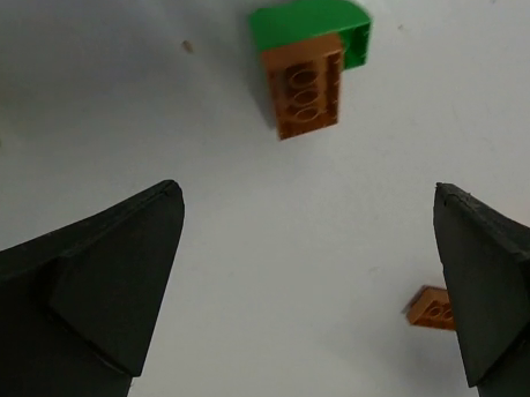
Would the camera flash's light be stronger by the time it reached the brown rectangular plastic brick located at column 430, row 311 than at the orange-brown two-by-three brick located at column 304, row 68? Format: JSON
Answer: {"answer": "no"}
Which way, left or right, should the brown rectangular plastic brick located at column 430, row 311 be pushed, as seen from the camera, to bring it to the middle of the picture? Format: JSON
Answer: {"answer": "left"}
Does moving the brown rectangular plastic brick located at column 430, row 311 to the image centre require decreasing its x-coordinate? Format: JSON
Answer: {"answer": "yes"}
